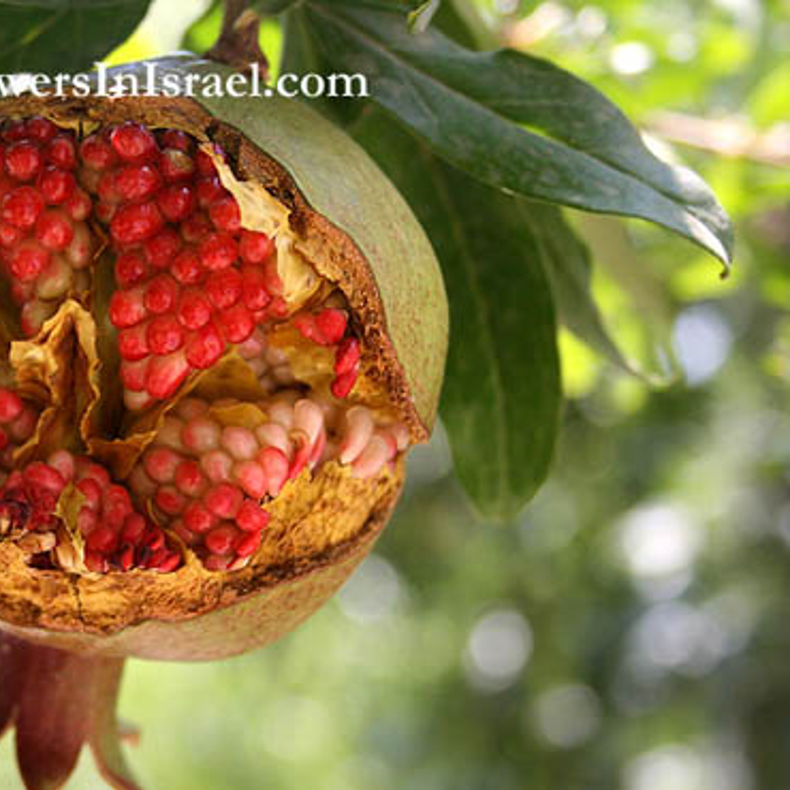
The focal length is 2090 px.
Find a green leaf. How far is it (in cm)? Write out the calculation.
Pixel: (487, 321)
Opposite edges: (389, 120), (530, 496)
Apparent span = sqrt((530 - 389)^2 + (496 - 120)^2) = 402 px
Actual span ≈ 6.5 cm
Depth = focal length * actual span / apparent span = 2090 * 6.5 / 402 = 33.8 cm
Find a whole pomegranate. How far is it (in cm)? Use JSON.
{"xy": [133, 391], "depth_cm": 29.9}
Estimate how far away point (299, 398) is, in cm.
30.5
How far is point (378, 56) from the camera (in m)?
0.308
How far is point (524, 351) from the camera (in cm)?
33.4
